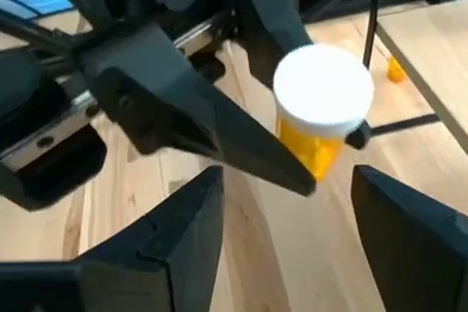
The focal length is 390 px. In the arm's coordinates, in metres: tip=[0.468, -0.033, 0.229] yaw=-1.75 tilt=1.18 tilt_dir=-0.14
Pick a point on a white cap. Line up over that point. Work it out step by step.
White cap: at (322, 91)
Where the gripper would land: below the image
Error right in the image ≈ 0.009 m
Error up in the image ≈ 0.018 m
Image right, in the arm's axes = (cos(yaw), sin(yaw)) = (cos(-1.75), sin(-1.75)) = (-0.178, -0.984)
Image up, in the arm's axes = (-sin(yaw), cos(yaw)) = (0.984, -0.178)
Move = error right × image right + error up × image up = 0.009 × (-0.178, -0.984) + 0.018 × (0.984, -0.178) = (0.016, -0.012) m
Target = tip + move = (0.468, -0.033) + (0.016, -0.012) = (0.484, -0.045) m
Length of the move = √(0.016² + (-0.012)²) = 0.02000 m
Lined up already (within 0.02 m)? 0.02000 ≥ 0.02, so no
